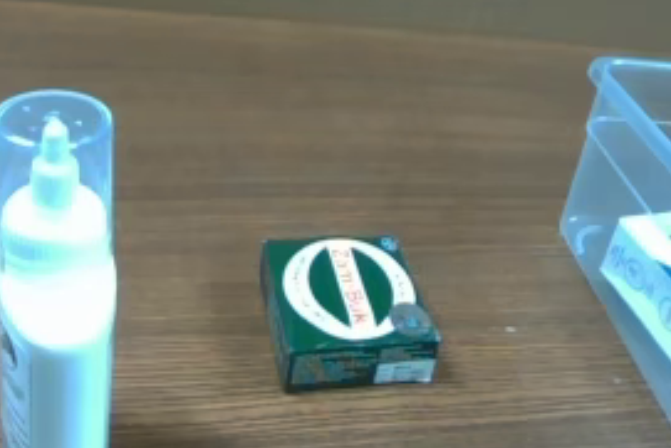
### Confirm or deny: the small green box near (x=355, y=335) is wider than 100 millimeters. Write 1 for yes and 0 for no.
0

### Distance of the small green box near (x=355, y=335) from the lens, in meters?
0.314 meters

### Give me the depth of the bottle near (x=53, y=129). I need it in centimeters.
20.1 centimeters

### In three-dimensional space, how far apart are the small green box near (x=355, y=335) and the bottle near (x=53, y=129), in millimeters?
158 millimeters

